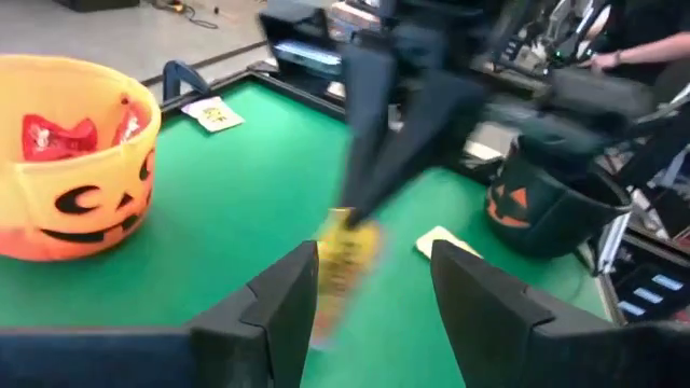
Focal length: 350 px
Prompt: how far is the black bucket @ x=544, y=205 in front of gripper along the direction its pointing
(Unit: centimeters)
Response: 33.8 cm.

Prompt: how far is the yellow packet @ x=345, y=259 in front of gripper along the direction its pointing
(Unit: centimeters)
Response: 4.1 cm.

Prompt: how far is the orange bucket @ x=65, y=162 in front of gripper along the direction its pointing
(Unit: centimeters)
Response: 13.9 cm.

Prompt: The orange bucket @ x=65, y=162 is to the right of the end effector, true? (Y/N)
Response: N.

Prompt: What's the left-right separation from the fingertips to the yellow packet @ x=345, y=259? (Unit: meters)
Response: Left: 0.011 m.

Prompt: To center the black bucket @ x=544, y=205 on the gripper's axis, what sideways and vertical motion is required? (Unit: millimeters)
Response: Right: 253 mm, then down: 114 mm.

